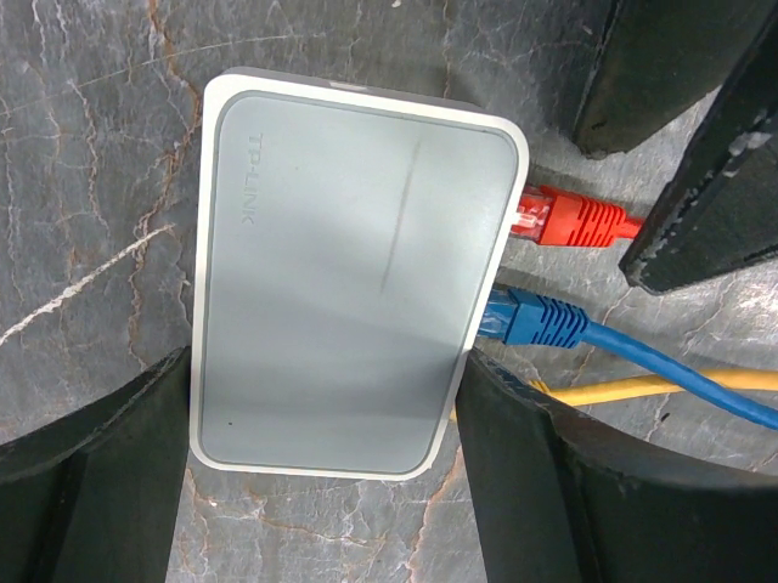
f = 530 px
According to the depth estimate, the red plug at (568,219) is thirteen centimetres from the camera.
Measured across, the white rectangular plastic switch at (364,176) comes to seven centimetres.
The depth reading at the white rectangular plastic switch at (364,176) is eleven centimetres.
